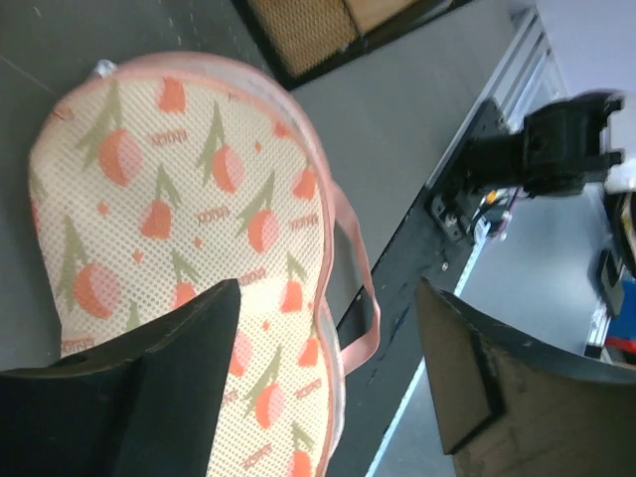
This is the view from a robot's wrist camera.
Verify: the laundry bag at 189,200 has smaller depth from the camera than the point at 527,345. True or false? Answer: false
what is distance between the laundry bag at 189,200 and the point at 102,320
I need it in cm. Answer: approximately 8.0 cm
how far away is the point at 113,241 from the point at 324,212
I need it in cm. Answer: approximately 14.0 cm
Distance of the point at 217,355 from the lens, in cm? Answer: approximately 12.1 cm
What is the distance between the camera and the point at 110,324, in cm? Answer: approximately 20.7 cm
